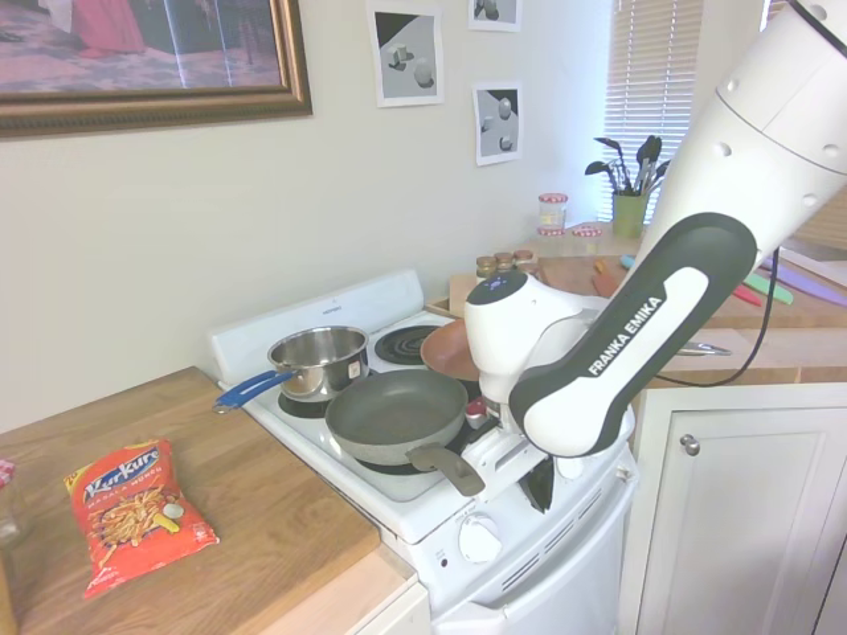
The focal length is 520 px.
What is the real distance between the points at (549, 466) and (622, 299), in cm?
35.8
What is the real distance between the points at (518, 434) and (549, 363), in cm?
18.4
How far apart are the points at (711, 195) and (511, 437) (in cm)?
35.0
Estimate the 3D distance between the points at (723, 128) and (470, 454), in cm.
40.3
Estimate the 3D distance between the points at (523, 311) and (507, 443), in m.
0.17
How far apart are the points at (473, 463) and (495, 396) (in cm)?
8.3
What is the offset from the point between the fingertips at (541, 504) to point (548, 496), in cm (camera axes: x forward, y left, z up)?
-1.7, -0.5, 1.7
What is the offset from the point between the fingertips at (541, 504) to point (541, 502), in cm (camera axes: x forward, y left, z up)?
-2.2, 0.5, 1.2
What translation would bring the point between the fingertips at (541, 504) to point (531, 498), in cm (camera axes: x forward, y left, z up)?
-1.5, 1.8, 1.4
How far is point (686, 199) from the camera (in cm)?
36.2
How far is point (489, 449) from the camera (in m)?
0.59
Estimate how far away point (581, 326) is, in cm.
49.5
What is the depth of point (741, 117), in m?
0.34
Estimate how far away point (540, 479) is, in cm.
67.3
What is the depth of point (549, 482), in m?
0.69
